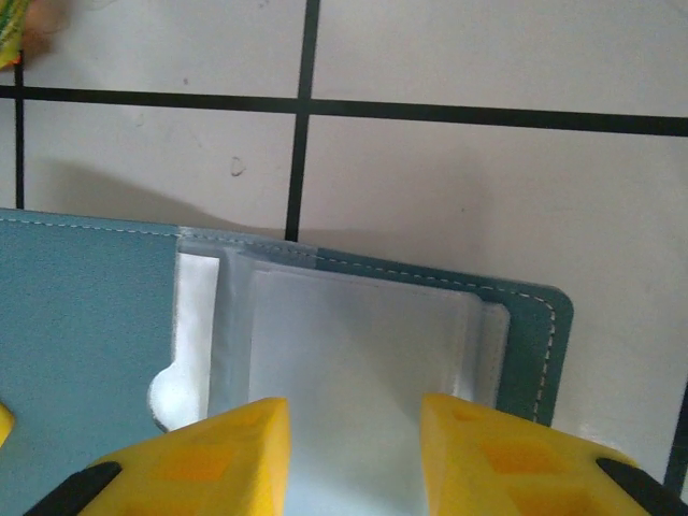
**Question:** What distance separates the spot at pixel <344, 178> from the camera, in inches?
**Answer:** 4.3 in

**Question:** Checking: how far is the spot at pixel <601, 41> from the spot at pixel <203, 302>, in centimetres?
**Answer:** 11.4 cm

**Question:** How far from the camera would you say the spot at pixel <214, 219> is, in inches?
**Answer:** 4.8 in

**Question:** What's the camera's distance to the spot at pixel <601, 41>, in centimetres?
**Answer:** 9.1 cm

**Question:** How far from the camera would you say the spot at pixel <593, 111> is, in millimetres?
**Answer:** 93 mm

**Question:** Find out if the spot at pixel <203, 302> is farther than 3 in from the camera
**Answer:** yes

